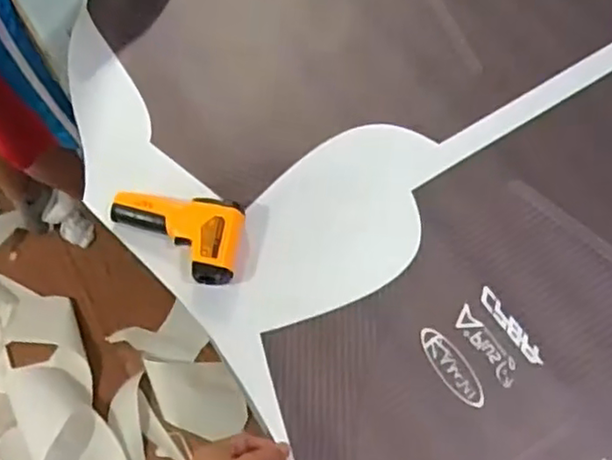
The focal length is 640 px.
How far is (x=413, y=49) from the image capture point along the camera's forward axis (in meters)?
0.783

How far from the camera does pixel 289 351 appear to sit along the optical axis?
637 millimetres

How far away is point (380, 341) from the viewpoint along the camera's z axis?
64.1 cm

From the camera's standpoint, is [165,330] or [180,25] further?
[165,330]

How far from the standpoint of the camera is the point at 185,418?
51.43 inches

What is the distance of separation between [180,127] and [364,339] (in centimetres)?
33.9

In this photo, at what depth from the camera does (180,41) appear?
83.6cm

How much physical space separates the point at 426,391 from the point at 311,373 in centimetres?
11.1

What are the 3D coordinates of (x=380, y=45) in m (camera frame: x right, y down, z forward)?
(0.094, -0.231, 0.803)

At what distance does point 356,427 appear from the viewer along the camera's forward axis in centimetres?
60.2

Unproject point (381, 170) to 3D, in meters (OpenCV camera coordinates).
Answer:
(0.086, -0.067, 0.724)

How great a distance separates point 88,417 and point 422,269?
0.897 meters

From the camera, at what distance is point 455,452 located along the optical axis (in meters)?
0.590

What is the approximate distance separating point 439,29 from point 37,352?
1.071m

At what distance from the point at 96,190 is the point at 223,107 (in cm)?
18.7

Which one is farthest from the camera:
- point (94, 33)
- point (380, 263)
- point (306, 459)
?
point (94, 33)

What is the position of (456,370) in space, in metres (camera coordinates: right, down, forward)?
(0.146, 0.136, 0.622)

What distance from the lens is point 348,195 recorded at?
2.352 feet

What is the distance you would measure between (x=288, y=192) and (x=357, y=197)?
7.7cm

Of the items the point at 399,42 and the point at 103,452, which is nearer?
the point at 399,42

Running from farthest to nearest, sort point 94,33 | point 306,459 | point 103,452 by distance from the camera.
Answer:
point 103,452, point 94,33, point 306,459

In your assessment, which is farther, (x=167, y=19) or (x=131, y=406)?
(x=131, y=406)

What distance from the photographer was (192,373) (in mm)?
1338
